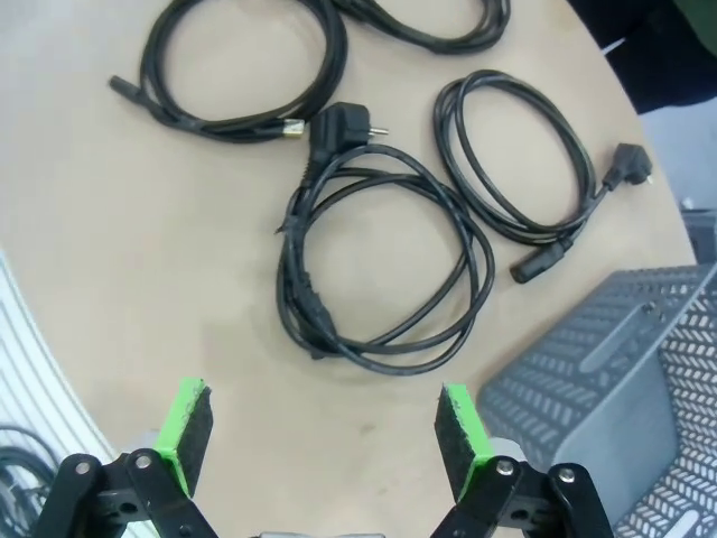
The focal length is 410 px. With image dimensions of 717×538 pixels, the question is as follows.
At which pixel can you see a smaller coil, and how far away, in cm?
[443,133], 30.2 cm

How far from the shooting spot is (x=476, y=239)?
1.029 ft

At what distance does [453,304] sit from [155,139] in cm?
26.4

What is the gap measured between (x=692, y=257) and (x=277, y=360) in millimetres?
464

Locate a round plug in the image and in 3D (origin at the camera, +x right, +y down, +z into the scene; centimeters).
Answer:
[338, 130], at (-1.3, -9.9, 26.3)

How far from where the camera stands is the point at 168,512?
0.069 m

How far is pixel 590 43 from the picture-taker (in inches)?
13.07

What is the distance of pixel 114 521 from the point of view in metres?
0.078

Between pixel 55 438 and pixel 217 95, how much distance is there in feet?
1.501

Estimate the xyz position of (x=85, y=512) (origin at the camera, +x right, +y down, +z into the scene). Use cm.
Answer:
(-6.1, 5.3, 6.6)

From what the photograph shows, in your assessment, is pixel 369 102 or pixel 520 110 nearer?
pixel 369 102

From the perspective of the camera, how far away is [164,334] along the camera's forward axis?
10.95 inches

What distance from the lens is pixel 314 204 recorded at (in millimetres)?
292

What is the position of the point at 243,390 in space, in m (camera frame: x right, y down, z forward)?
(-0.086, 0.084, 0.288)

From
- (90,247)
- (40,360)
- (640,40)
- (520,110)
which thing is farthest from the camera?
(640,40)

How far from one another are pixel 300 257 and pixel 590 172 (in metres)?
0.267

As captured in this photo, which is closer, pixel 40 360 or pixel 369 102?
pixel 369 102

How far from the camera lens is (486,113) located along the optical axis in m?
0.314

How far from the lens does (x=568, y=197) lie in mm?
328
